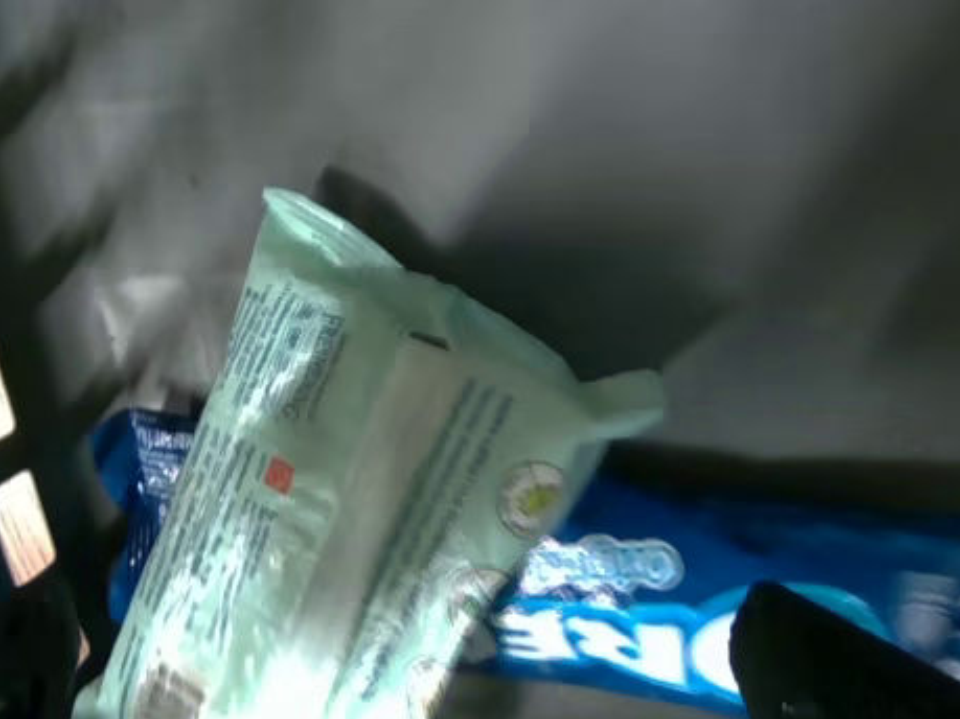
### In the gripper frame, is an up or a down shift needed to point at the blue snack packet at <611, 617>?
down

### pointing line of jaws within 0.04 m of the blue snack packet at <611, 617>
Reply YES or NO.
NO

